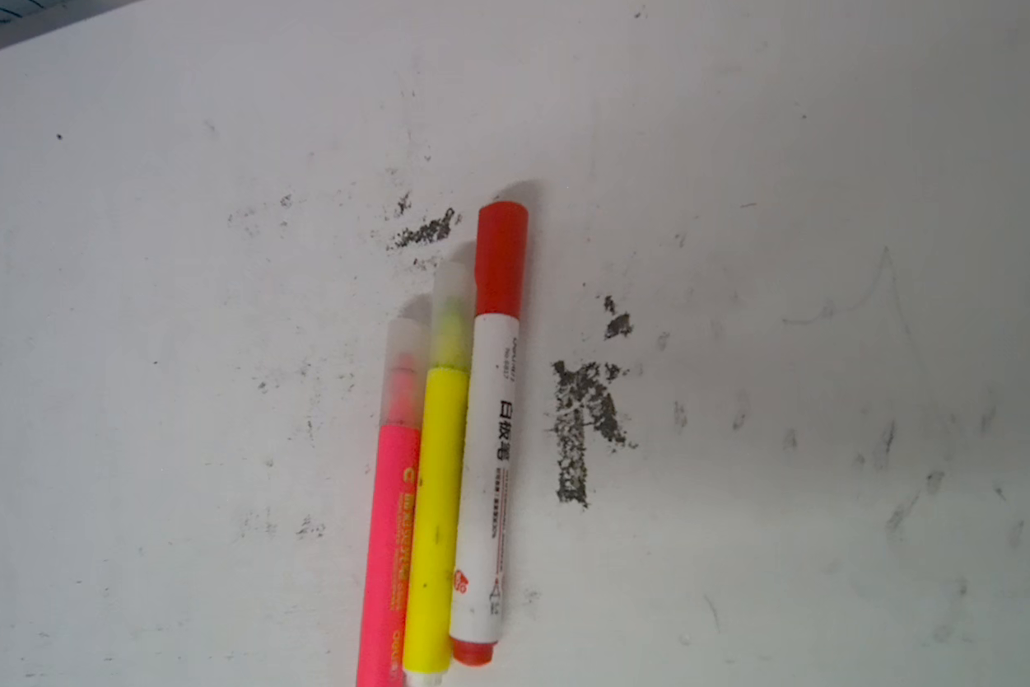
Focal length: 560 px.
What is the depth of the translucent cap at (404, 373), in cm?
19.2
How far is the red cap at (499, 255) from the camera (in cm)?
18.7
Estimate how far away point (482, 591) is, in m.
0.175
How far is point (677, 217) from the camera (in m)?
0.193
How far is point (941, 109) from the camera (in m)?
0.179
